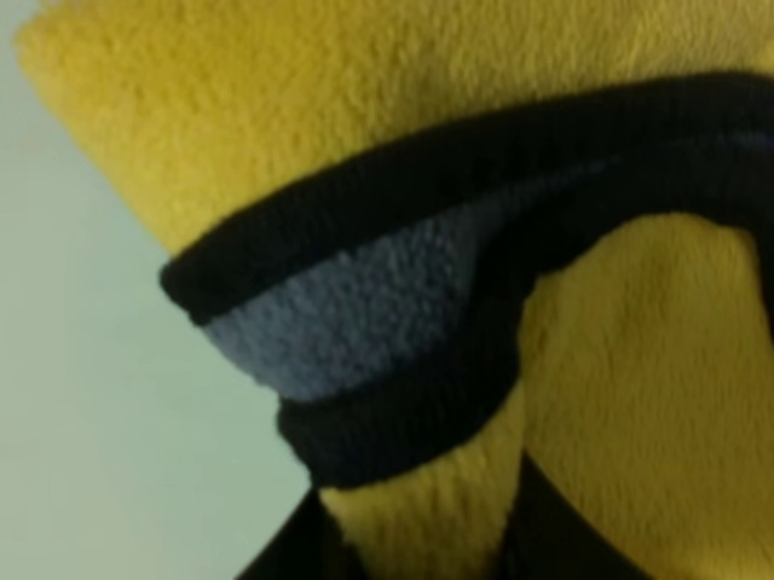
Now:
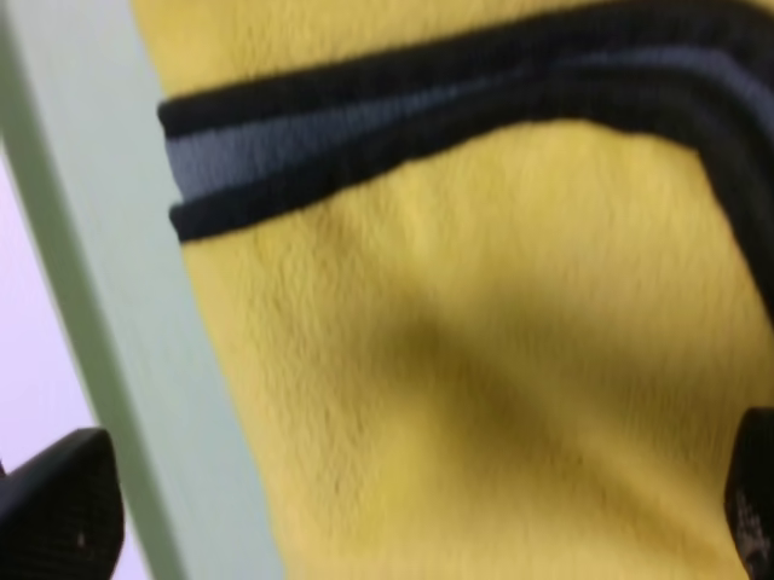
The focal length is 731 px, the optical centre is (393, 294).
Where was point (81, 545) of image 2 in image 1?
on the gripper
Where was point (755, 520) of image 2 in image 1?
on the gripper
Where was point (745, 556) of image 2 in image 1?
on the gripper
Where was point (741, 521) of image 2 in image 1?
on the gripper
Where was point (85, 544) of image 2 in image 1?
on the gripper
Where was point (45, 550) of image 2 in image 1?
on the gripper
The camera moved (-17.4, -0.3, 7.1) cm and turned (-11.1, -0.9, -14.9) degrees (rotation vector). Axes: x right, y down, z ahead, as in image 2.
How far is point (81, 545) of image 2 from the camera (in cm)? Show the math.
Match in image 1: it moves with the camera, so can't triangulate
Depth by eye ≈ 8.7 cm
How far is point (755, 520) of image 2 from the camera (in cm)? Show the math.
Match in image 1: it moves with the camera, so can't triangulate
Depth by eye ≈ 8.9 cm
